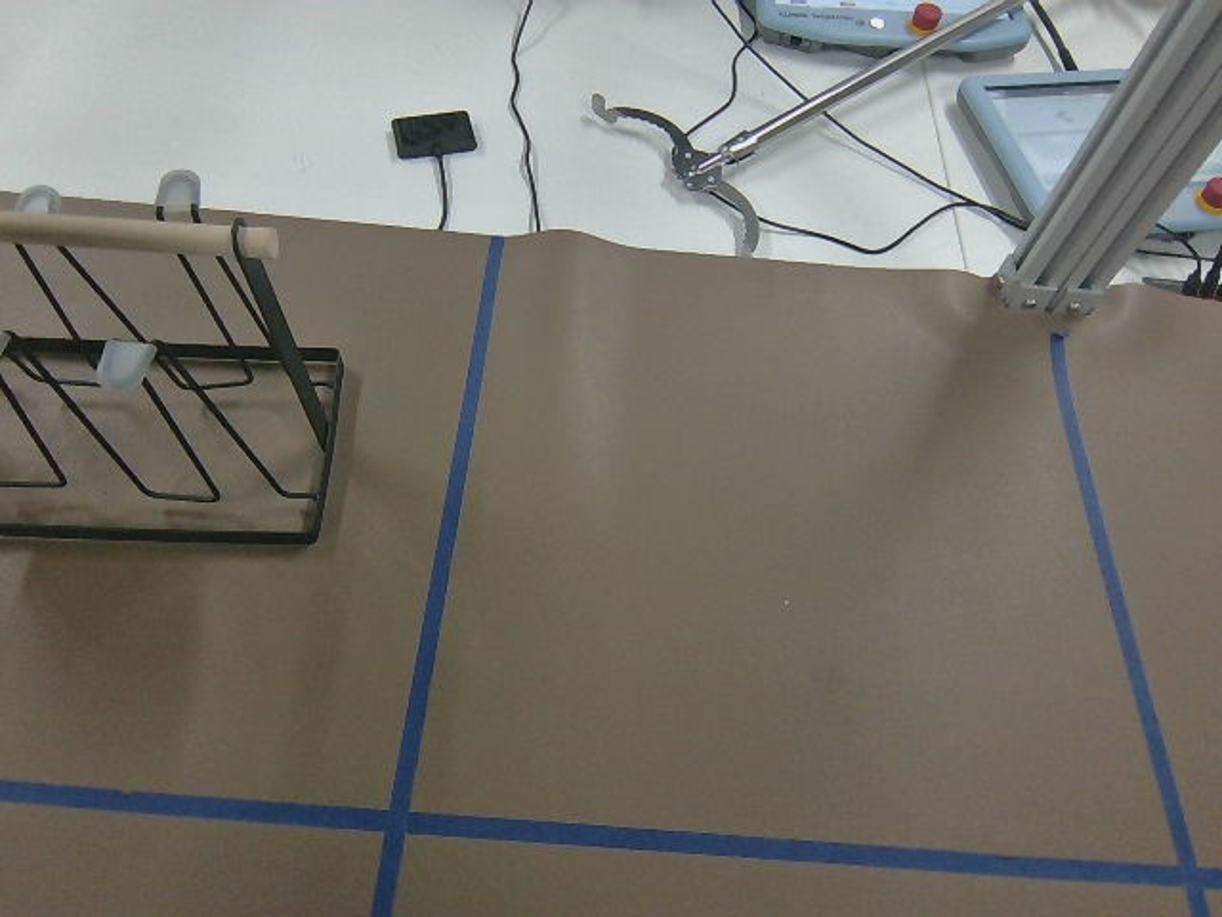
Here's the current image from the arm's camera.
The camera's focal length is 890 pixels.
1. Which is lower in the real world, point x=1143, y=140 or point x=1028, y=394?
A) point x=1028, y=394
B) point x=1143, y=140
A)
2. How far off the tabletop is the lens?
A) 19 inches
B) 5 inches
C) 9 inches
A)
